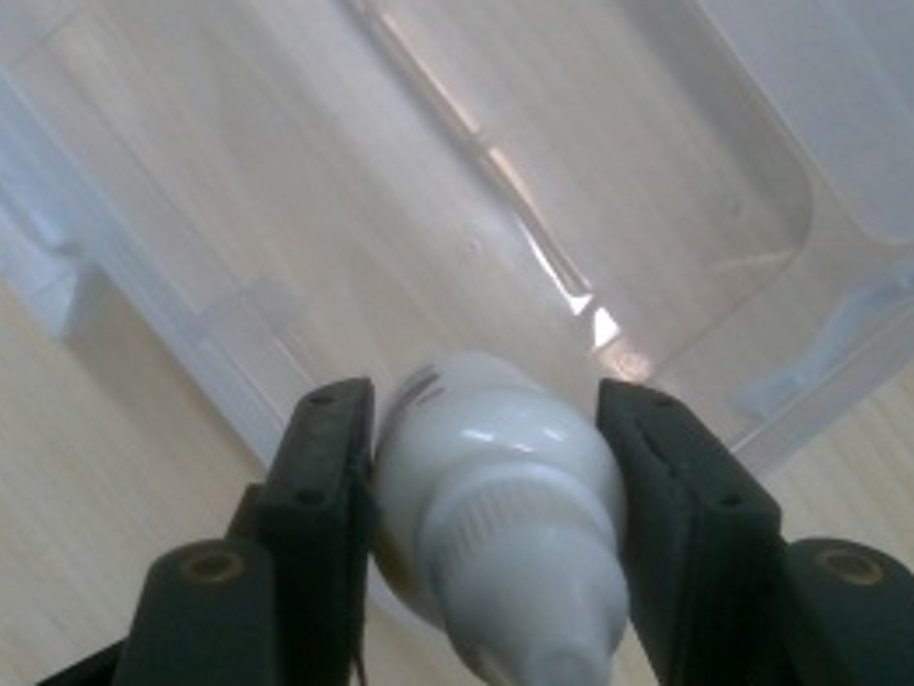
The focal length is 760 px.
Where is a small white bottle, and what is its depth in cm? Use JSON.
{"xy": [502, 537], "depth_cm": 7.3}
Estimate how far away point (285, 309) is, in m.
0.258
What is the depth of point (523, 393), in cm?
9.1
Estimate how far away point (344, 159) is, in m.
0.255
